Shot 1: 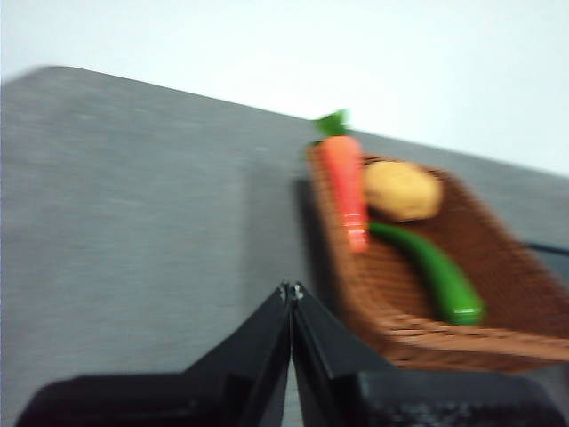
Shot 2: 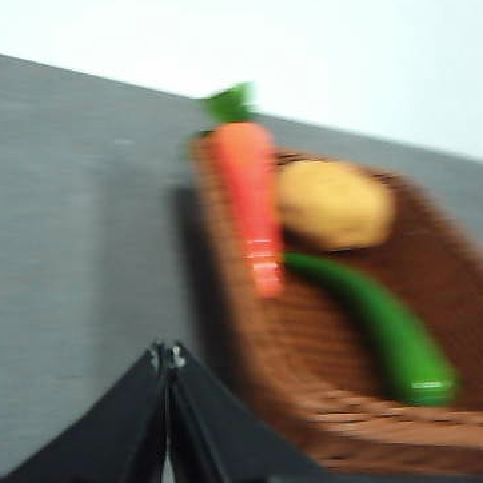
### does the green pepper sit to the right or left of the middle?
right

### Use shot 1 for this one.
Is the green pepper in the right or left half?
right

